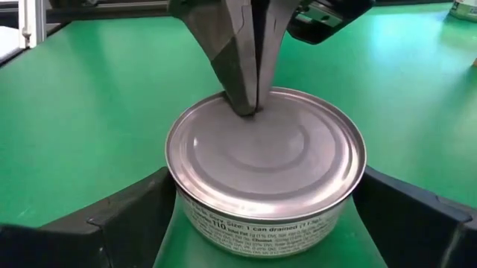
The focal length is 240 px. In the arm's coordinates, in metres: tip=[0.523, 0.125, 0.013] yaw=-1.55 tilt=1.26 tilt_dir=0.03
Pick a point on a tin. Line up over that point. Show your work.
Tin: at (269, 155)
Going straight down, the gripper lands at: (264, 176)
Error right in the image ≈ 0.001 m
Error up in the image ≈ -0.002 m
Image right, in the arm's axes = (cos(yaw), sin(yaw)) = (cos(-1.55), sin(-1.55)) = (0.021, -1.000)
Image up, in the arm's axes = (-sin(yaw), cos(yaw)) = (1.000, 0.021)
Move = error right × image right + error up × image up = 0.001 × (0.021, -1.000) + (-0.002) × (1.000, 0.021) = (-0.002, -0.001) m
Goal = tip + move = (0.523, 0.125) + (-0.002, -0.001) = (0.521, 0.124) m
Length of the move = √((-0.002)² + (-0.001)²) = 0.002 m
Lined up already (within 0.02 m)? 0.002 < 0.02, so yes
